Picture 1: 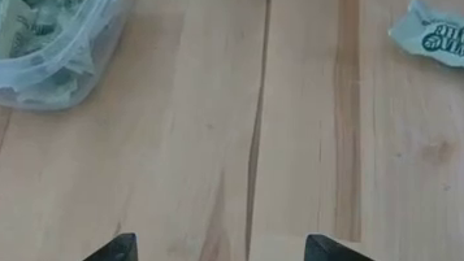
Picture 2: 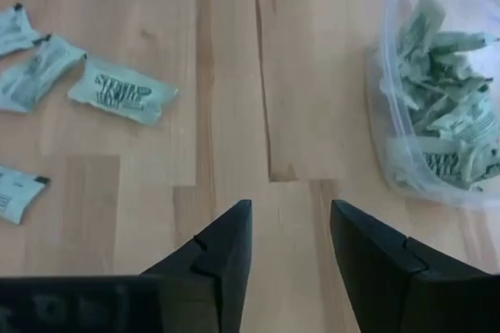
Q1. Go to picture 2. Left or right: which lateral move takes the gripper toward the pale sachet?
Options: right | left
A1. left

